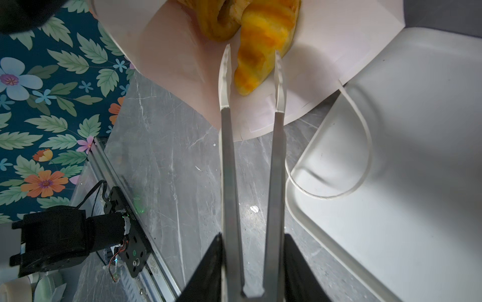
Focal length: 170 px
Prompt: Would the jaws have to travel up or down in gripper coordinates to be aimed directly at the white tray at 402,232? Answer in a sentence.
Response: Shift down.

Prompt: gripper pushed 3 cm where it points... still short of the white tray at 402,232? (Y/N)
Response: Y

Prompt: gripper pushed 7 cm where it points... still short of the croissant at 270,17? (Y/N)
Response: Y

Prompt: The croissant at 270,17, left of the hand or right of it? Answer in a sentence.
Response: Measured against the claw, the croissant at 270,17 lies right.

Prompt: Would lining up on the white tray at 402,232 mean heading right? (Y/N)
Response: Y

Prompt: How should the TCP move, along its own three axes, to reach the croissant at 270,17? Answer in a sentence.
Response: Move the gripper 2.0 cm right, 11.9 cm up and 14.4 cm forward.

